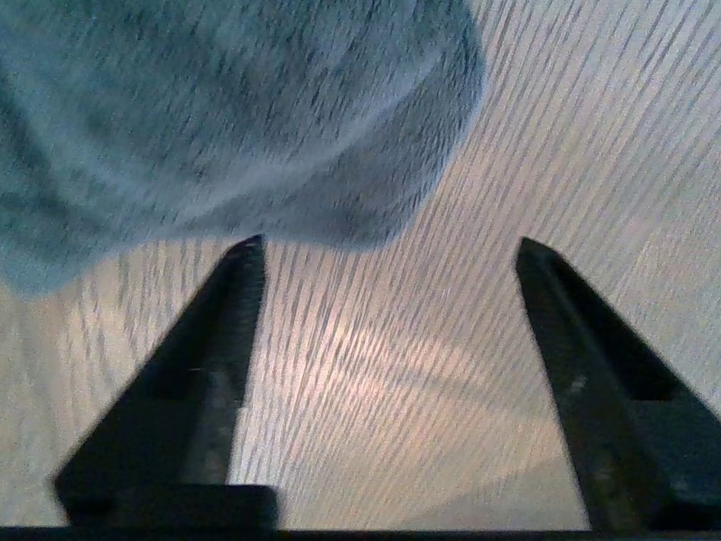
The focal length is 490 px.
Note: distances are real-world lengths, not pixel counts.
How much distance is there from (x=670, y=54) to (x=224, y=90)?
0.144 m

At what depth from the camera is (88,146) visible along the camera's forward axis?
0.139 m

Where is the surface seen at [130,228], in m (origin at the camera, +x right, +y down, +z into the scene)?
(-0.079, -0.014, 0.166)

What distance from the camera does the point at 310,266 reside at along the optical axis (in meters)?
0.202

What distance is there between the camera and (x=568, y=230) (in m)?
0.203

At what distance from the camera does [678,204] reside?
199 mm

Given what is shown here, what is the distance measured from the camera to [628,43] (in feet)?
0.524

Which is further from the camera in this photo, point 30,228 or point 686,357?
point 686,357

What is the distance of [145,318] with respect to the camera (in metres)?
0.207

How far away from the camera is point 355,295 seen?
0.213 m

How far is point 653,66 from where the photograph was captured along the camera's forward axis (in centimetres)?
16.5

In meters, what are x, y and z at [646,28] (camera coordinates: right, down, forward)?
(0.091, -0.077, 0.157)

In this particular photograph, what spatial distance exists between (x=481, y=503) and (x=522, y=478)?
36mm

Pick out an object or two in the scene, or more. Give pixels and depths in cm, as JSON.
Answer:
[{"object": "cloth", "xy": [185, 113], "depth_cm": 13.1}]

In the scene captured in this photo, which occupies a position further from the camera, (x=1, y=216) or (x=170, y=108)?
(x=1, y=216)

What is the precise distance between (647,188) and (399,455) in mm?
193
